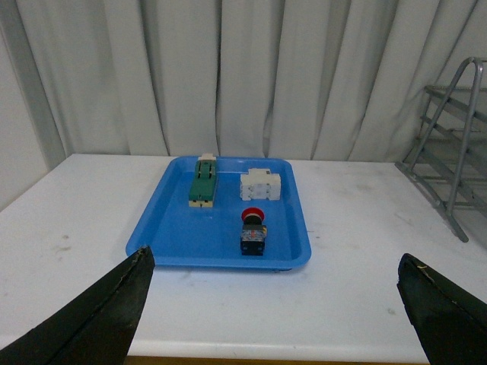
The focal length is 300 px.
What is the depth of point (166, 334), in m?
0.347
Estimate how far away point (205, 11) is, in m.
0.543
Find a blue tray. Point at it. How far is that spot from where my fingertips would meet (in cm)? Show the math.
Where the fingertips would meet: at (269, 251), depth ≈ 10.2 cm
Blue tray: at (185, 236), depth ≈ 49.2 cm
Forward = object depth - fingertip depth = 49.2 - 10.2 = 39.0 cm
Right of the fingertips ≈ -10.3 cm
Down from the fingertips ≈ 5.8 cm
Distance = √(forward² + right² + down²) = √(39.0² + (-10.3)² + 5.8²) = 40.8 cm
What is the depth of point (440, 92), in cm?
59.4
